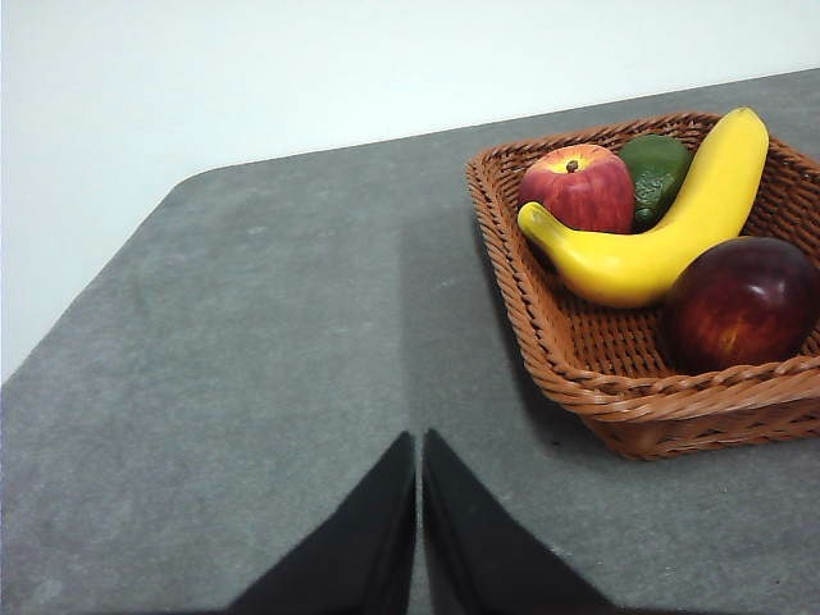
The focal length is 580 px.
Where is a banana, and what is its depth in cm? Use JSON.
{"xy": [610, 269], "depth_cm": 29.8}
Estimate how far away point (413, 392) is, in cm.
31.5
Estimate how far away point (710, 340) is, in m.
0.251
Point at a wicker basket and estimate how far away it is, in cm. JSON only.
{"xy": [591, 355], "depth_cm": 30.2}
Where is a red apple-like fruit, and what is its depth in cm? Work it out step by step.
Position in the image: (582, 182)
Endpoints: (522, 181), (633, 191)
Apparent span = √((633 - 522)² + (191 - 181)²) = 111 px
Actual span ≈ 6.4 cm
Depth = focal length × actual span / apparent span = 580 × 6.4 / 111 = 33.4 cm
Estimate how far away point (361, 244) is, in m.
0.476
